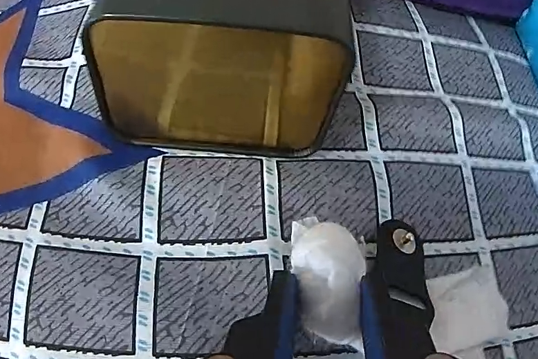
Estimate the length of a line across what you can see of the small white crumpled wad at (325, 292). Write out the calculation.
Actual size: about 3.5 cm
Edge pixels: (322, 337), (330, 221)
Size in the image = sqrt((330 - 322)^2 + (337 - 221)^2) = 116 px
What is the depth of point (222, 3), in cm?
10.7
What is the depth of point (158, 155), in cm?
14.7
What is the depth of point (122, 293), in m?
0.119
